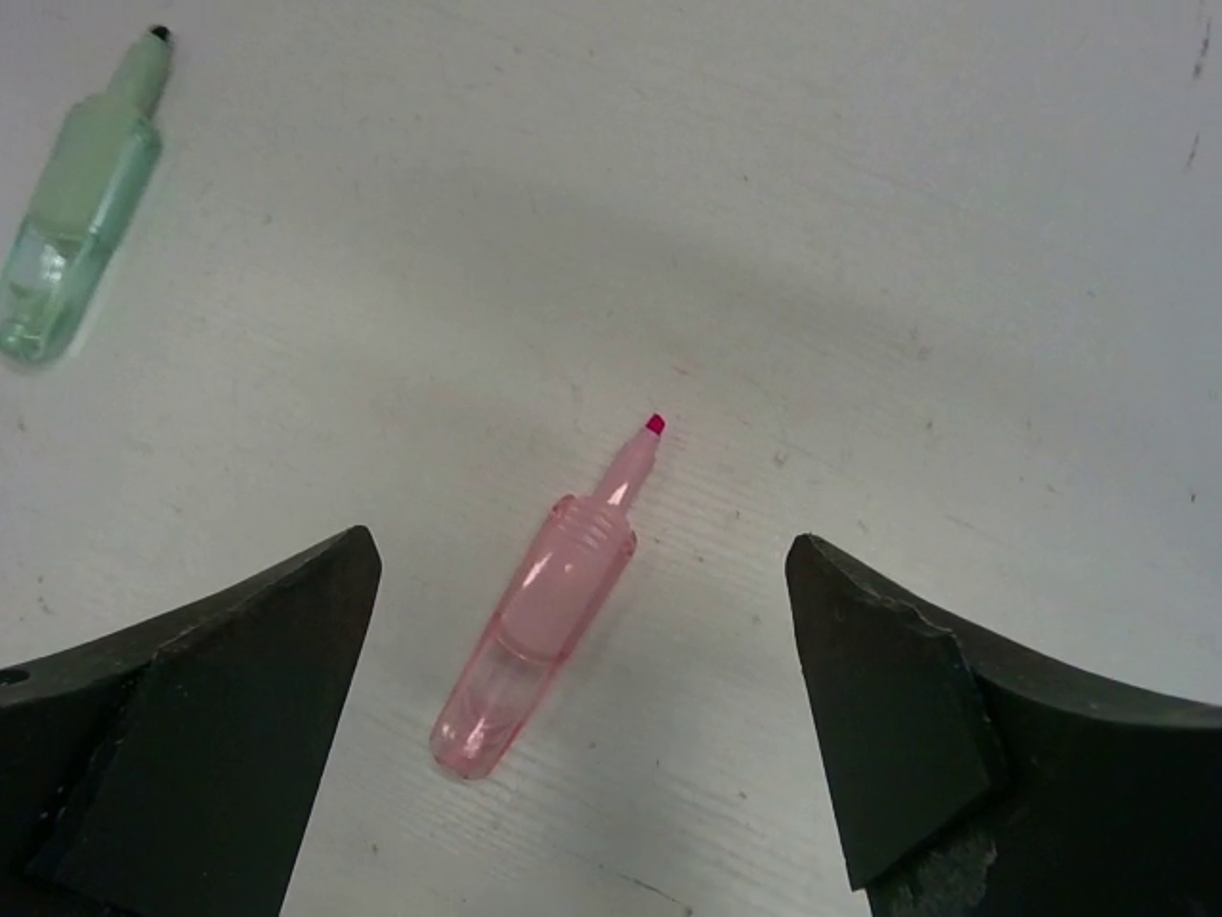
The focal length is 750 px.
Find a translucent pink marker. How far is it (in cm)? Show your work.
Position in the image: (579, 554)
Edges: (453, 770), (660, 415)
Size in the image = √((660 − 453)² + (770 − 415)²) = 411 px
True size ≈ 11.6 cm
Distance = focal length × true size ÷ size in the image = 750 × 11.6 ÷ 411 = 21.2 cm
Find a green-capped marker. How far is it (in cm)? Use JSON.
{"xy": [107, 148], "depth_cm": 23.1}
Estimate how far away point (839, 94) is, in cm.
24.6
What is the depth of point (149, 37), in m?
0.241
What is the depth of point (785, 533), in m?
0.224
